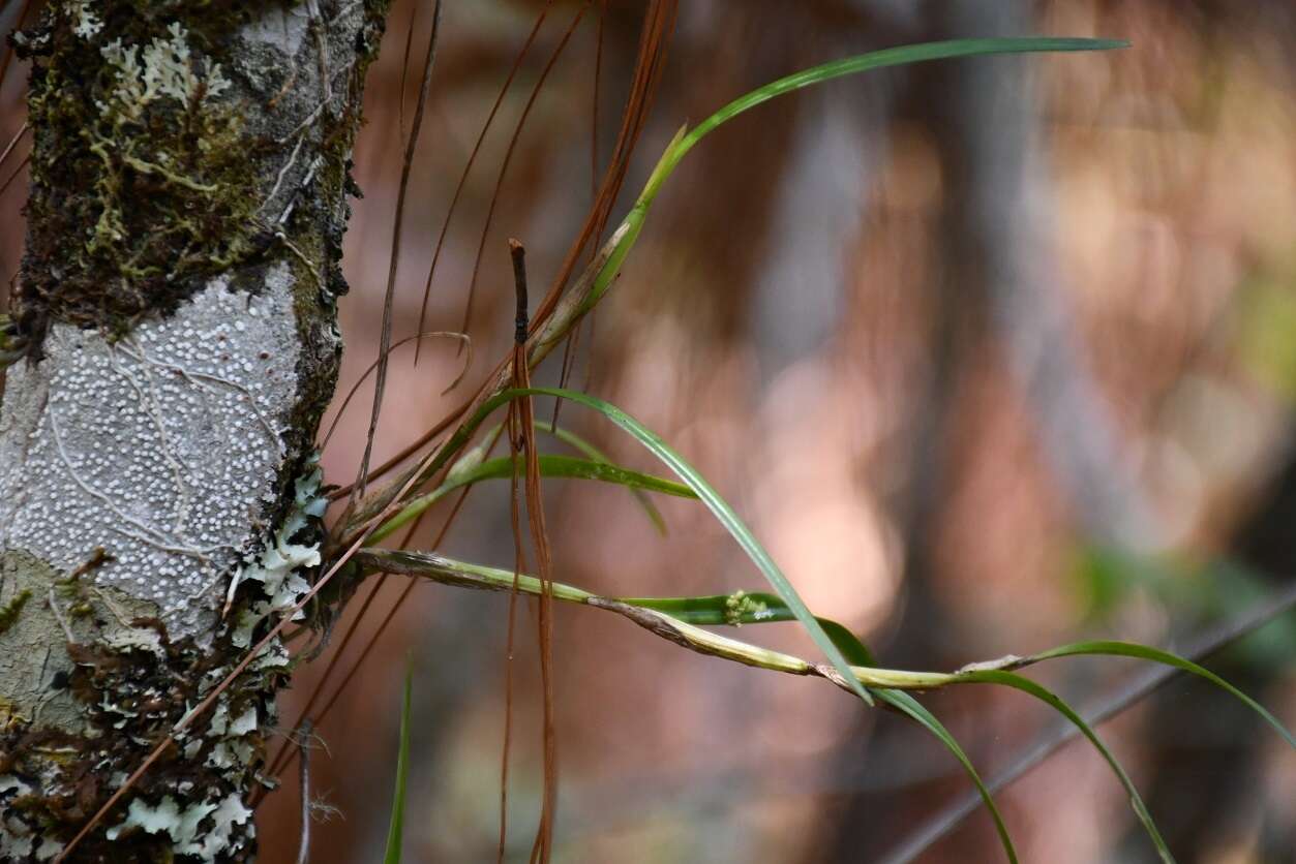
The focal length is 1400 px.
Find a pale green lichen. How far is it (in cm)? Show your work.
Location: (282, 560)
Opposite edges: (241, 645), (317, 454)
Span in pixels = sqrt((317 - 241)^2 + (645 - 454)^2) = 206 px
True span ≈ 3.5 cm
Depth = focal length * true span / span in pixels = 1400 * 3.5 / 206 = 23.8 cm
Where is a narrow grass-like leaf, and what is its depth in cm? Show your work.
Location: (800, 83)
Opposite edges: (546, 337), (1126, 41)
Span in pixels = sqrt((1126 - 546)^2 + (337 - 41)^2) = 651 px
True span ≈ 10.9 cm
Depth = focal length * true span / span in pixels = 1400 * 10.9 / 651 = 23.4 cm
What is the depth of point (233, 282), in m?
0.231
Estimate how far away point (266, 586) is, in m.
0.237
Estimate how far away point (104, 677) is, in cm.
22.5
